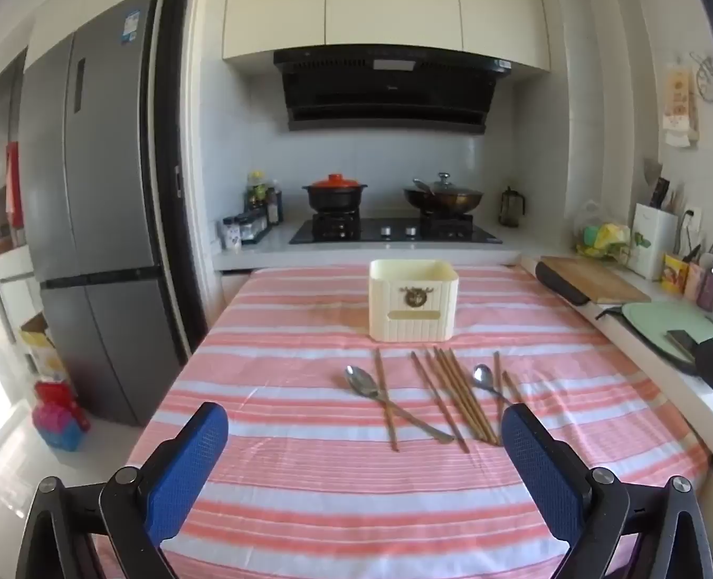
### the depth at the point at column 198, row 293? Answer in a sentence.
Seen from the camera, the point at column 198, row 293 lies at a depth of 981 mm.

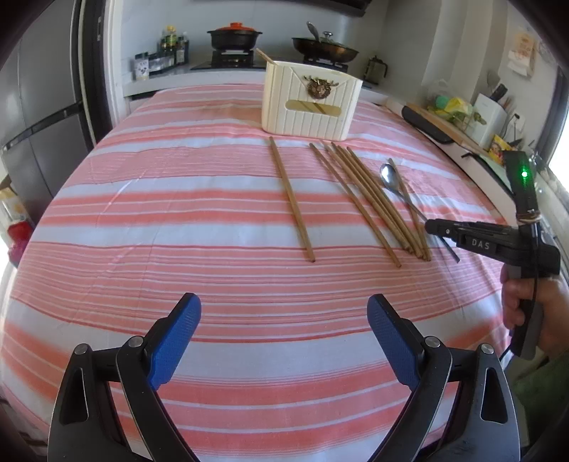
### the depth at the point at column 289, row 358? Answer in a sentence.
Seen from the camera, the point at column 289, row 358 lies at a depth of 131 mm.

